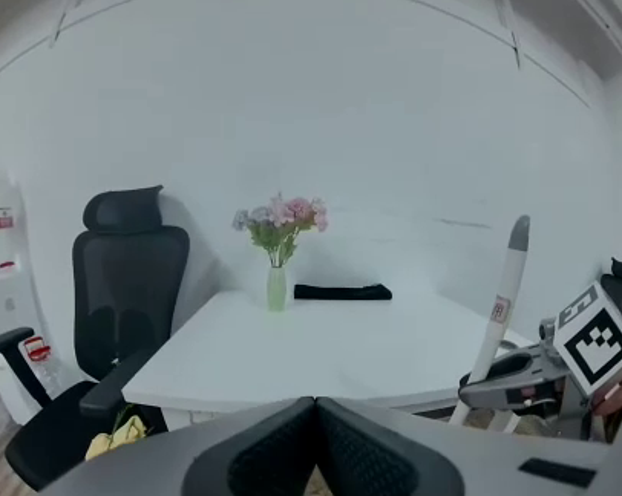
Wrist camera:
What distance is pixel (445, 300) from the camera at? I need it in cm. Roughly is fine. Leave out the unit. 82
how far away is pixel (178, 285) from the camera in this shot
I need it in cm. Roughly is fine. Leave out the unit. 70
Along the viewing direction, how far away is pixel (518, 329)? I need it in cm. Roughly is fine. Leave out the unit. 100
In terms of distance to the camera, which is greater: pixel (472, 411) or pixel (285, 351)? pixel (285, 351)
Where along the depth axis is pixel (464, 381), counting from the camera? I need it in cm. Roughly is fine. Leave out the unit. 22
